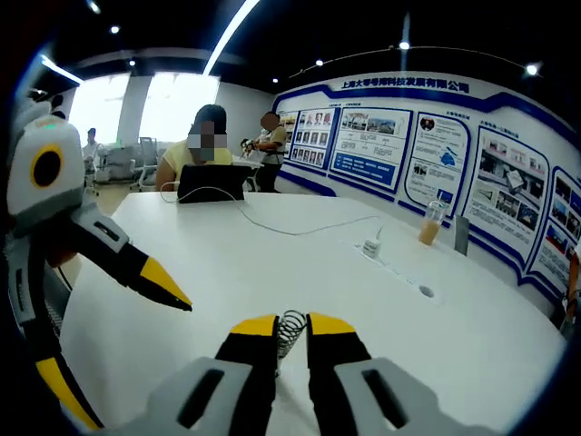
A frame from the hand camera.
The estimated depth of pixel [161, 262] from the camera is 0.25 metres.
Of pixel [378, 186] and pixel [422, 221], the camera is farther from pixel [378, 186].
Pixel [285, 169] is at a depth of 3.91 metres.
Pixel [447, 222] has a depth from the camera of 1.50 metres.
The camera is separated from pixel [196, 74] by 2.85 metres.
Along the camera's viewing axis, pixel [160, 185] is 0.71 metres out.
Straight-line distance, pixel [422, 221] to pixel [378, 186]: 0.72 metres.
